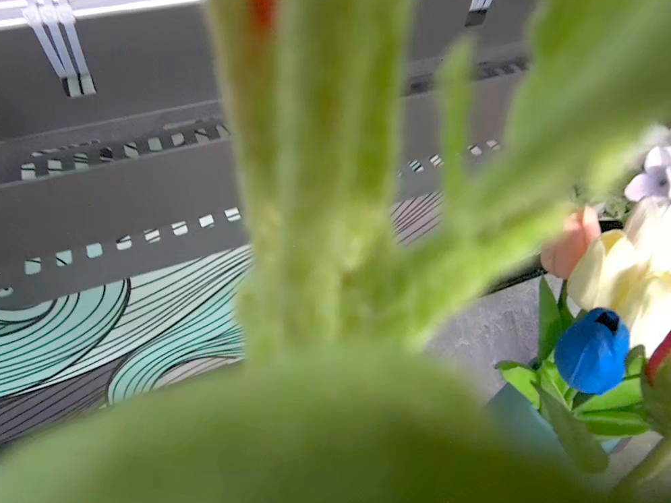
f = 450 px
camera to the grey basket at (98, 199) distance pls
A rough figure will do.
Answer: approximately 18 cm
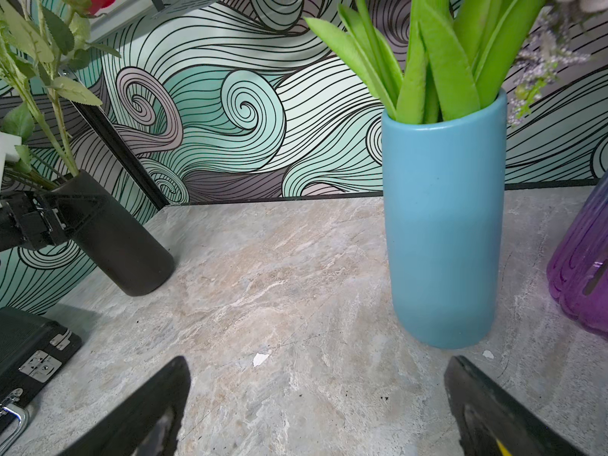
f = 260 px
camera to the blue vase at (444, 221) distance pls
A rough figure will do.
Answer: approximately 18 cm
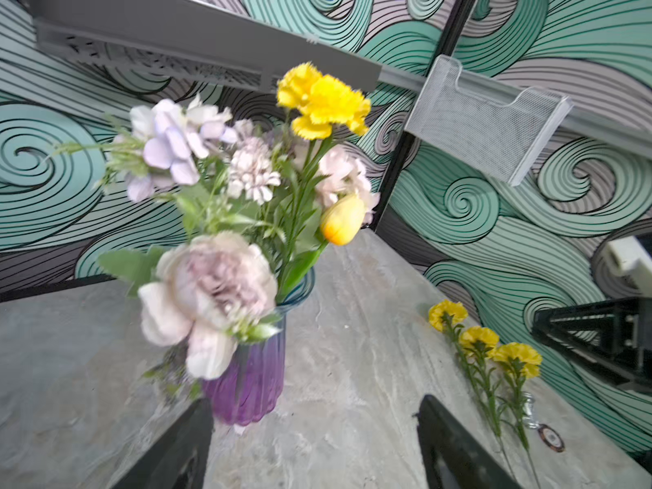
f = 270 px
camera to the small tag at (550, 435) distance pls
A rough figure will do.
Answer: approximately 47 cm
